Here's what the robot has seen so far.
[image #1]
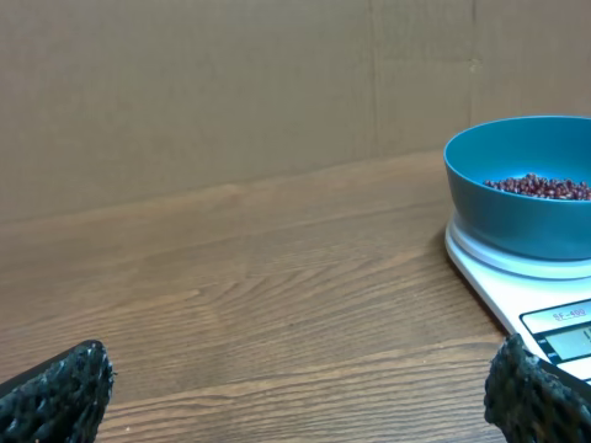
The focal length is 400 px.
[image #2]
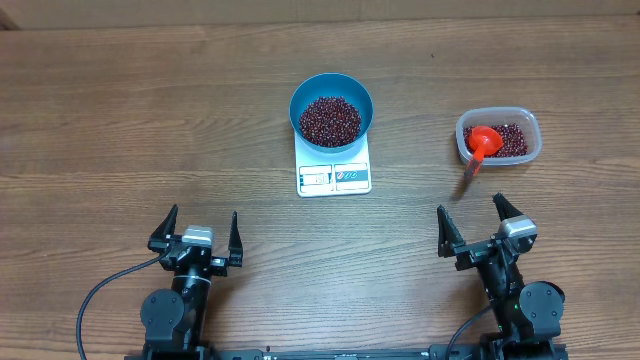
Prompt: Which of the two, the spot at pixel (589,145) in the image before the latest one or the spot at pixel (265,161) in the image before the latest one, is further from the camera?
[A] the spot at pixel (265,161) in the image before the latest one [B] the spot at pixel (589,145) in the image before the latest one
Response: A

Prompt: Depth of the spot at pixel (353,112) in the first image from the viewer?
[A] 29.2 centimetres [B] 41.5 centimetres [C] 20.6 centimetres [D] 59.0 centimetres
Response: D

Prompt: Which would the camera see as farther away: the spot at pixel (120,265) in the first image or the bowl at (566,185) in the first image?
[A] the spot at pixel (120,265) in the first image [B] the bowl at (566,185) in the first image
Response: A

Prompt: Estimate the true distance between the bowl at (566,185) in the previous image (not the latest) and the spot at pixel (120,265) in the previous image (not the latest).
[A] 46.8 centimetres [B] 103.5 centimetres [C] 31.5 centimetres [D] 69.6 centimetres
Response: A

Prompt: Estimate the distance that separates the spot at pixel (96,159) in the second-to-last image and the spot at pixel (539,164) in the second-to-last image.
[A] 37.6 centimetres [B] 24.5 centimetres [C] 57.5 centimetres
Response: C

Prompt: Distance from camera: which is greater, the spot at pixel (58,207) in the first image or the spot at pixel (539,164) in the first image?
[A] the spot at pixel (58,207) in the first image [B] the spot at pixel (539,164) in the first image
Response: A

